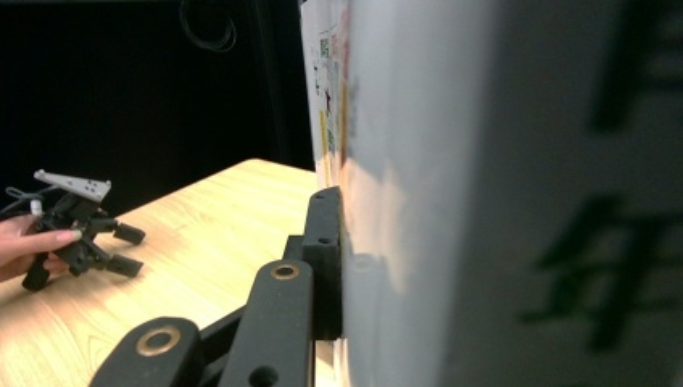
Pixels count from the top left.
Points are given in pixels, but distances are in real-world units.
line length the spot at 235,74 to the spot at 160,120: 45 cm
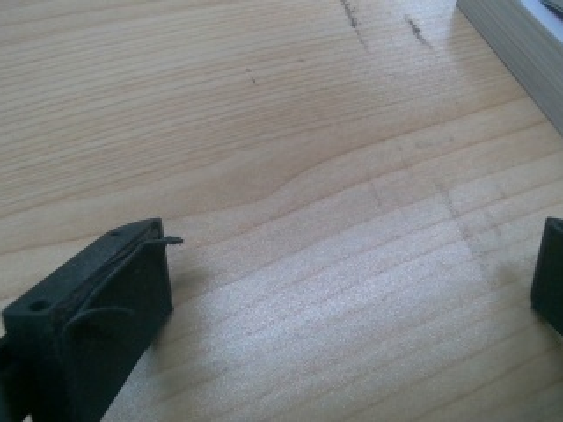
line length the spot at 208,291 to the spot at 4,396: 5 cm
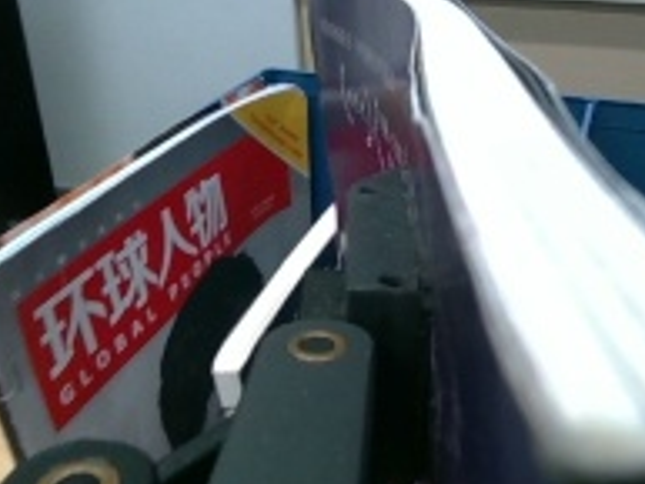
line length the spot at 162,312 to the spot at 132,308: 2 cm
